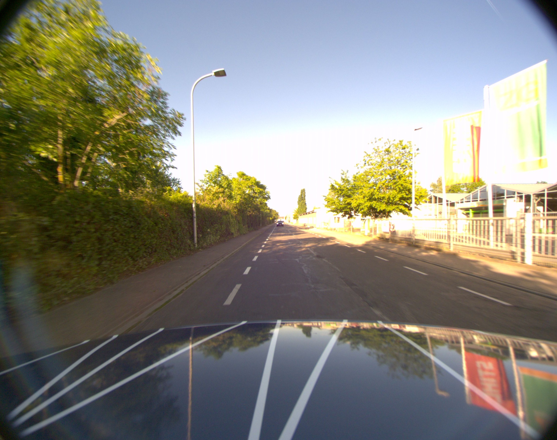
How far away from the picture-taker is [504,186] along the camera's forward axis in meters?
20.0

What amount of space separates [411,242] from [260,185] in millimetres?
20567

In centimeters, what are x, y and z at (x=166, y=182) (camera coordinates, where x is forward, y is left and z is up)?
(4640, 2686, 941)

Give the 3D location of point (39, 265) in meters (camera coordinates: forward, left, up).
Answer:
(3.54, 4.34, -0.79)

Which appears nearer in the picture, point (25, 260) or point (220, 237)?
point (25, 260)

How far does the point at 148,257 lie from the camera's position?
657cm

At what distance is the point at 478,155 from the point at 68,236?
15.2 metres

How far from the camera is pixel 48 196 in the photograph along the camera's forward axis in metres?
4.14

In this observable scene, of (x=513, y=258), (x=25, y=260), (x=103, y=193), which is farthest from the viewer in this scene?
(x=513, y=258)

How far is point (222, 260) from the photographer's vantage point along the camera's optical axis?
8.38m

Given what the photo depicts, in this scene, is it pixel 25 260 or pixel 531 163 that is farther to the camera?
pixel 531 163

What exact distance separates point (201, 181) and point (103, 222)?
8460 mm

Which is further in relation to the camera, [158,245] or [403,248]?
[403,248]

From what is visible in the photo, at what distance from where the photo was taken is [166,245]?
7.37 m

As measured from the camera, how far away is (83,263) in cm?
425

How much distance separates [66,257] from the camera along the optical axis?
4026 millimetres

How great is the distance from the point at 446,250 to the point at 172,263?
38.7 feet

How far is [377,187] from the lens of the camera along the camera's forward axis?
583 inches

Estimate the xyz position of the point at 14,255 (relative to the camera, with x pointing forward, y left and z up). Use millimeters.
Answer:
(3208, 4354, -538)

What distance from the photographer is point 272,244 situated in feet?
44.1

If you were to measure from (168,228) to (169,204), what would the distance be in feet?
4.67

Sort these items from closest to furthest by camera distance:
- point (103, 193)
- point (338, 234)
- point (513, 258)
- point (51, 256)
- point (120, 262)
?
point (51, 256) < point (103, 193) < point (120, 262) < point (513, 258) < point (338, 234)

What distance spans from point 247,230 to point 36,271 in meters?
21.7
